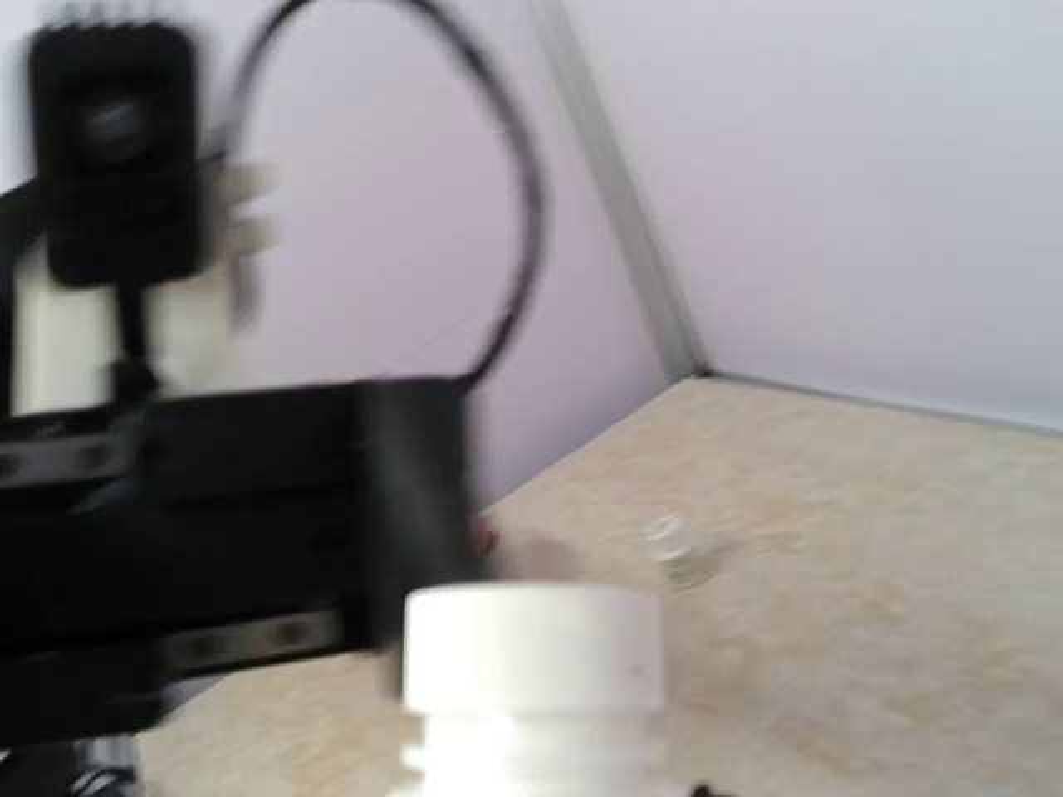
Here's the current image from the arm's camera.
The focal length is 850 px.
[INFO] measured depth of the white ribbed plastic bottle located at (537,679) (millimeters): 78
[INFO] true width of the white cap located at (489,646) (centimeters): 1.2
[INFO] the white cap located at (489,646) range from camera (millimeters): 79
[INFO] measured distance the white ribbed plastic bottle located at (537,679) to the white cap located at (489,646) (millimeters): 6
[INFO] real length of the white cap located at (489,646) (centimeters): 2.7
